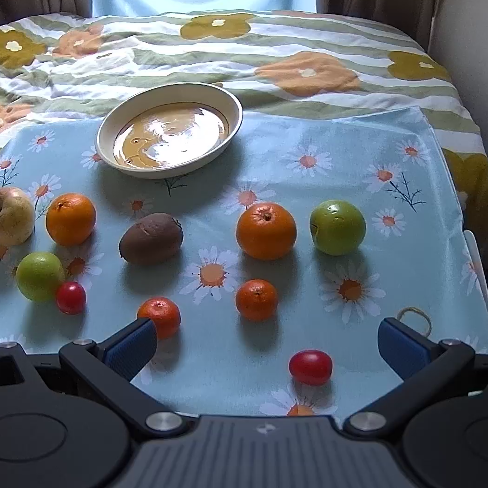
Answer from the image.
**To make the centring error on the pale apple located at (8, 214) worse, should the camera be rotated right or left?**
right

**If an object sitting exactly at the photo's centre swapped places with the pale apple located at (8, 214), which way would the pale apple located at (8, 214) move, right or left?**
right

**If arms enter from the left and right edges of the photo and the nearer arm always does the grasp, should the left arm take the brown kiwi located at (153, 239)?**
yes

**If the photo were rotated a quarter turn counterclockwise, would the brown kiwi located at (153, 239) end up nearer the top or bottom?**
bottom

